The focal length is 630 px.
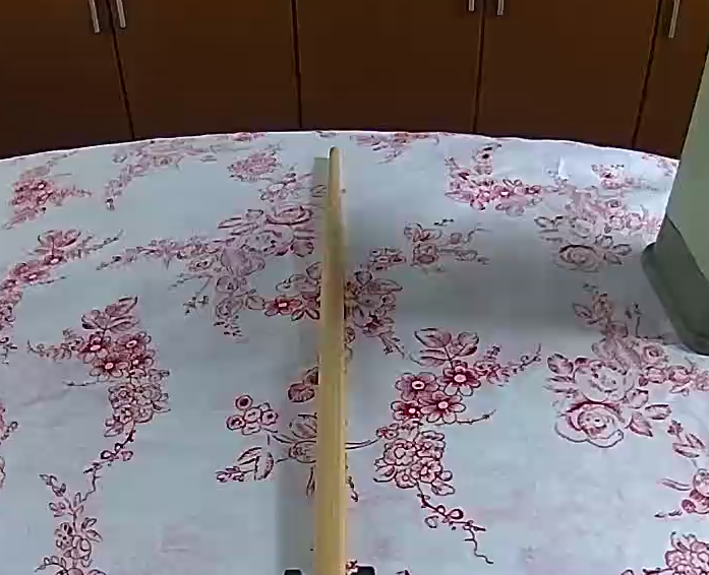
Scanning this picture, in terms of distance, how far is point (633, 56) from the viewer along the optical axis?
1224 millimetres

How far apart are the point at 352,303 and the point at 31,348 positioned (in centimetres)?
10.4

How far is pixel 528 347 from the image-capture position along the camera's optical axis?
7.14 inches

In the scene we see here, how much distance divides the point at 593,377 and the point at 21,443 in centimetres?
16.4

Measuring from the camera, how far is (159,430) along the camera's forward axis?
0.16 meters

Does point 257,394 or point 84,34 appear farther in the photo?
point 84,34

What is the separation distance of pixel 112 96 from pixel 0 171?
113.6 cm

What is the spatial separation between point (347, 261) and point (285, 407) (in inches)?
2.56

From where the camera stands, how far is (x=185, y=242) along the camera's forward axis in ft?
0.73

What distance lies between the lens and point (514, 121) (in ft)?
4.42

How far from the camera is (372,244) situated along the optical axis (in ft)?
0.72

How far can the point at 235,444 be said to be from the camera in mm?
153

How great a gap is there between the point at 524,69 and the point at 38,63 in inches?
41.21

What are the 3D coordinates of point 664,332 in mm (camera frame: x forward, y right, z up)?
(191, 103, -10)

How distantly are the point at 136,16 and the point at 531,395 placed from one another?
4.233 ft

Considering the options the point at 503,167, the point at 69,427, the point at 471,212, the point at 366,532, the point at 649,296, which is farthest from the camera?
the point at 503,167

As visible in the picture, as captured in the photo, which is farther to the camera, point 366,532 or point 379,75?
point 379,75

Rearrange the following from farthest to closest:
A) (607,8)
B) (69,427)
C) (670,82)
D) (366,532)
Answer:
(670,82) > (607,8) > (69,427) > (366,532)

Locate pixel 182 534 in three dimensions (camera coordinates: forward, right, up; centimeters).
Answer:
(13.1, -4.0, -5.5)

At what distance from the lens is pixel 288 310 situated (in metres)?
0.19

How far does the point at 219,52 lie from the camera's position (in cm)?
125.0

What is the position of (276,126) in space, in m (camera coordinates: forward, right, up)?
(1.365, -0.168, 0.364)
